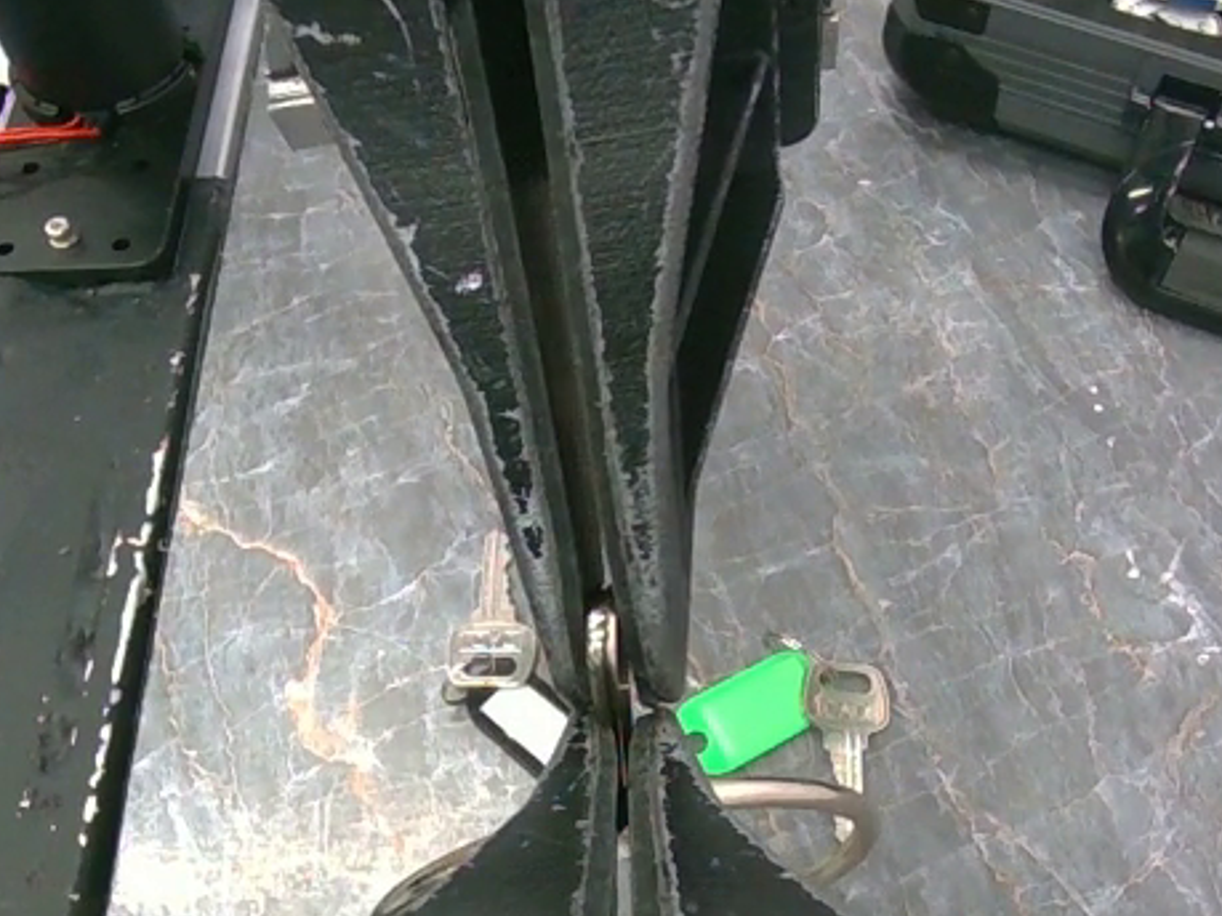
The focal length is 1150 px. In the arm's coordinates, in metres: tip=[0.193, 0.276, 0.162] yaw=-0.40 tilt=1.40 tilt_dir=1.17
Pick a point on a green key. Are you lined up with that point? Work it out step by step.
Green key: at (741, 714)
Going straight down, the gripper lands at: (626, 729)
Error right in the picture: about 0.031 m
Error up in the picture: about 0.066 m
Picture right, in the arm's axes = (cos(yaw), sin(yaw)) = (cos(-0.40), sin(-0.40)) = (0.921, -0.389)
Picture up, in the arm's axes = (-sin(yaw), cos(yaw)) = (0.389, 0.921)
Move = error right * picture right + error up * picture up = 0.031 * (0.921, -0.389) + 0.066 * (0.389, 0.921) = (0.054, 0.049) m
New position = tip + move = (0.193, 0.276) + (0.054, 0.049) = (0.247, 0.325) m
Length of the move = sqrt(0.054^2 + 0.049^2) = 0.073 m
Lined up (within 0.02 m)? 0.073 >= 0.02, so no
